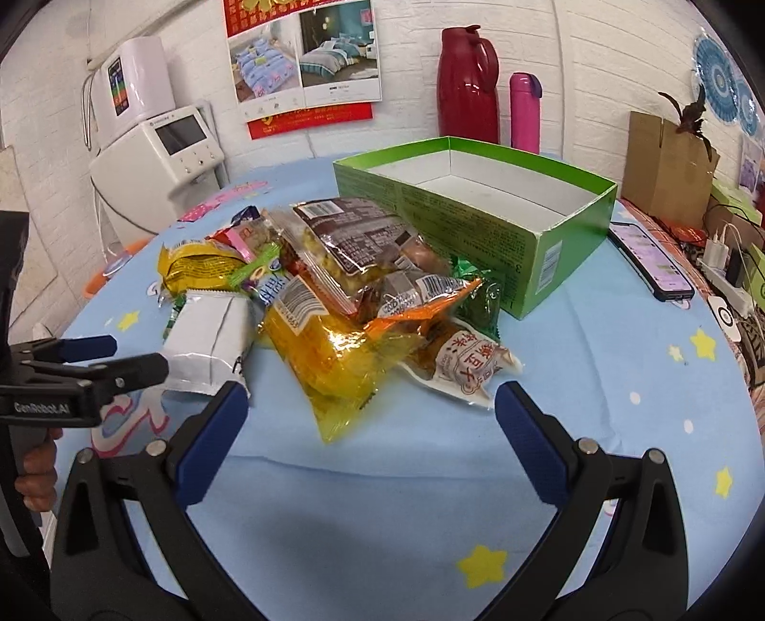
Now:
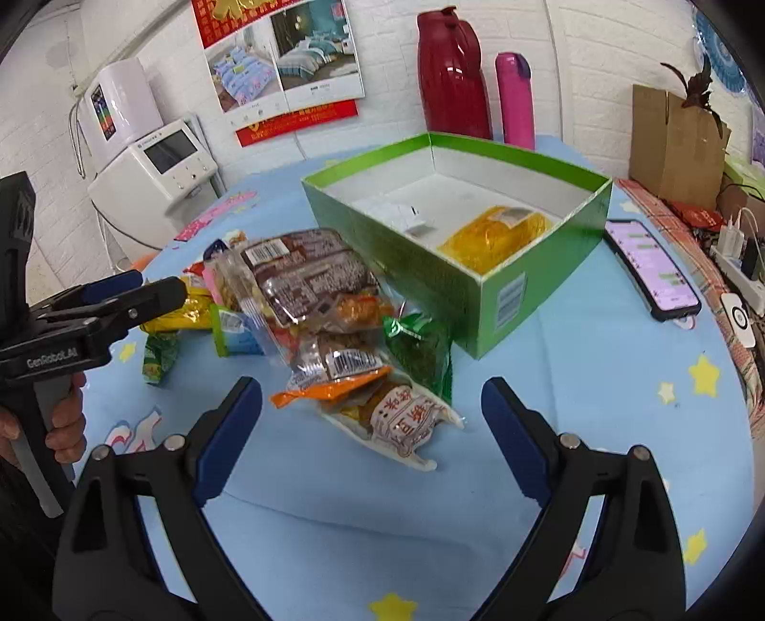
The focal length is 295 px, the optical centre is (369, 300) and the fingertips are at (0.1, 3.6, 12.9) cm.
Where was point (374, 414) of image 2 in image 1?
[441, 351]
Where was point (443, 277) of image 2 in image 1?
[499, 238]
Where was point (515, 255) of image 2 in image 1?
[558, 223]
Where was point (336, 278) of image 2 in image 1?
[394, 235]
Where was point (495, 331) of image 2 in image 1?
[536, 292]
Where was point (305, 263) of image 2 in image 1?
[362, 221]
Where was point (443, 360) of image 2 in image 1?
[499, 311]
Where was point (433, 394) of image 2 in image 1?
[492, 340]
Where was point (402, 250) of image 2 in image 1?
[454, 216]
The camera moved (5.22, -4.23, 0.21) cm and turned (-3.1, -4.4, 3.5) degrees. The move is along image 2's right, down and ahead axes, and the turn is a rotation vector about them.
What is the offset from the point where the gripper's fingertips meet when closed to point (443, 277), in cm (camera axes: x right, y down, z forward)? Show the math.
In image 1: (499, 238)
Lens distortion: too large to triangulate
Depth by eye: about 16.4 cm
Right of the camera = (x - centre x) * depth / focal length = (443 - 369) * 16.4 / 295 = 4.1 cm
Down from the camera = (y - centre y) * depth / focal length = (277 - 300) * 16.4 / 295 = -1.3 cm
Offset = (right, down, depth) - fingertips = (4.1, -1.3, 16.4) - (0.1, 3.6, 12.9) = (4.0, -4.9, 3.5) cm
If I closed now, would that point be between the fingertips? no
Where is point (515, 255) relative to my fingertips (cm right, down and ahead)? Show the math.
In image 1: (558, 223)
Lens distortion: too large to triangulate
Depth by eye: about 14.2 cm
Right of the camera: about 7.8 cm
Down from the camera: about -2.4 cm
Offset = (right, down, depth) - fingertips = (7.8, -2.4, 14.2) - (0.1, 3.6, 12.9) = (7.7, -6.0, 1.3) cm
If I closed now, would that point be between the fingertips? no
